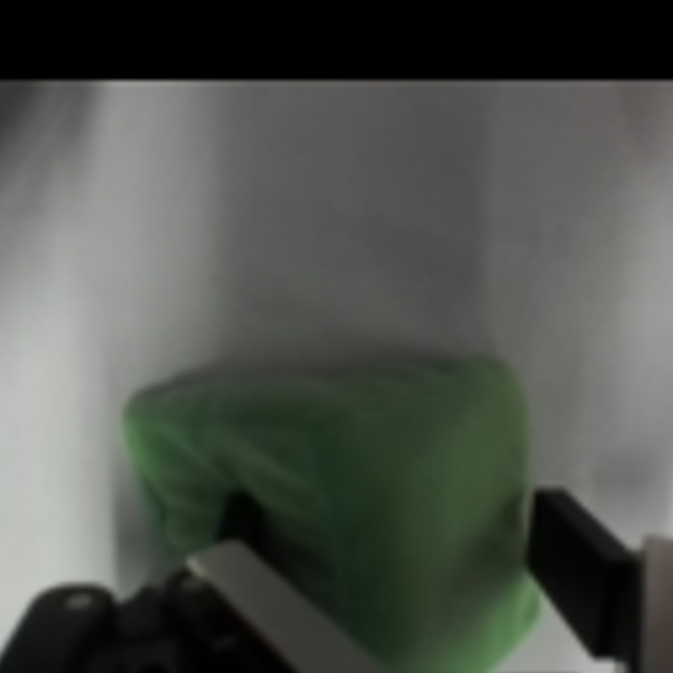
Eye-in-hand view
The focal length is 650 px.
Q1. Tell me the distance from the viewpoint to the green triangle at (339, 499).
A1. Its depth is about 12.6 centimetres.

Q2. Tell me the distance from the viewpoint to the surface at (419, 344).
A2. Its depth is about 16.9 centimetres.

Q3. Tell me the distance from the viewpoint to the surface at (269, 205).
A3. Its depth is about 16.0 centimetres.

